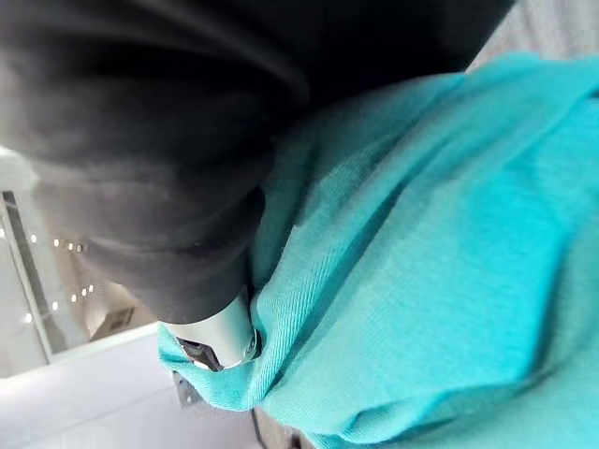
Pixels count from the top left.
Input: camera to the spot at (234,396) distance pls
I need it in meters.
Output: 0.099 meters
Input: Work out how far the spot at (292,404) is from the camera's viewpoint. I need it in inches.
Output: 3.5 inches
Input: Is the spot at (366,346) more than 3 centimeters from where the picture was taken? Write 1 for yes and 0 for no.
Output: 1
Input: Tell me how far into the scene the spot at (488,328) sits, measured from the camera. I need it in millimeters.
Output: 65 millimeters
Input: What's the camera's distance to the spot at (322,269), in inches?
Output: 2.9 inches
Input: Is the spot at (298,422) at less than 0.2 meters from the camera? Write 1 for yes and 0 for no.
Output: 1
